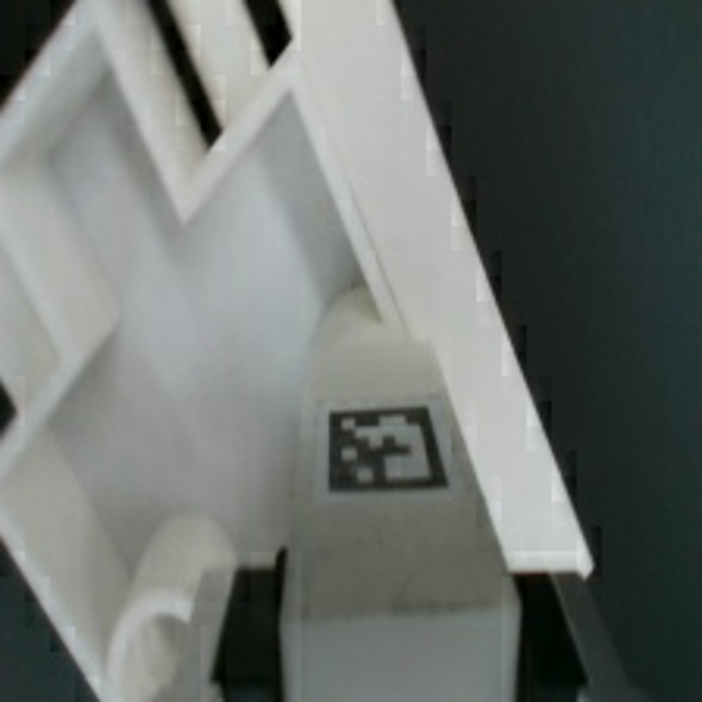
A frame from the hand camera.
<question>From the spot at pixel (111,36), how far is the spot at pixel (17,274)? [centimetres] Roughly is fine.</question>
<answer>Just about 5 cm.</answer>
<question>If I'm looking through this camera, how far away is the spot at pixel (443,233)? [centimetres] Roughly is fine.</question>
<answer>Somewhere near 12 cm.</answer>
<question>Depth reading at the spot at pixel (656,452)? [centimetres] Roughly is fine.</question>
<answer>17 cm from the camera.</answer>
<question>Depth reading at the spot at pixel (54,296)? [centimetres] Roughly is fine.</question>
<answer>Approximately 12 cm.</answer>
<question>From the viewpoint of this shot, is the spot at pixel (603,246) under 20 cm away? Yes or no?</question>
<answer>Yes.</answer>
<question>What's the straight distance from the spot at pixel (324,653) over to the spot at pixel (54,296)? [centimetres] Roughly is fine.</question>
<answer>It comes to 10 cm.</answer>
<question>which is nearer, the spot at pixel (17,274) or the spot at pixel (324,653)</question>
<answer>The spot at pixel (324,653), by the look of it.</answer>
